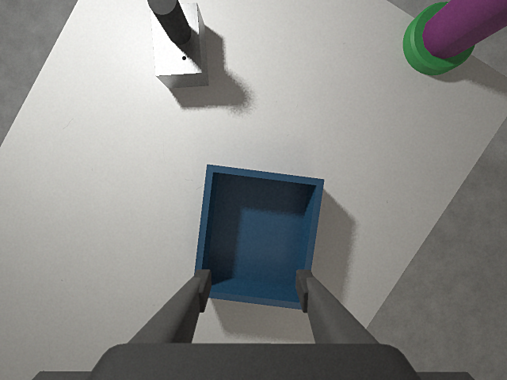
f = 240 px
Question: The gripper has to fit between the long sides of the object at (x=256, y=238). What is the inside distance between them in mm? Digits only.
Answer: 131

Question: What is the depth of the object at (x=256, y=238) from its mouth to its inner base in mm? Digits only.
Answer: 48

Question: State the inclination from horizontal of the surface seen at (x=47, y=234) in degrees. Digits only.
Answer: 0

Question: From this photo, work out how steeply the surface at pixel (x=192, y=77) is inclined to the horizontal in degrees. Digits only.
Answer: 89

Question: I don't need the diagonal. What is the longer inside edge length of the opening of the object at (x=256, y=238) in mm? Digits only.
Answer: 154

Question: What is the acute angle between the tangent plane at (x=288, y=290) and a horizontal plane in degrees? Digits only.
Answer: 90

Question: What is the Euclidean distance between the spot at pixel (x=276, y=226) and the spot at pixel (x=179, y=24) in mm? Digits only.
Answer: 278

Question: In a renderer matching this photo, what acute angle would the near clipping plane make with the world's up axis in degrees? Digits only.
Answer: 86

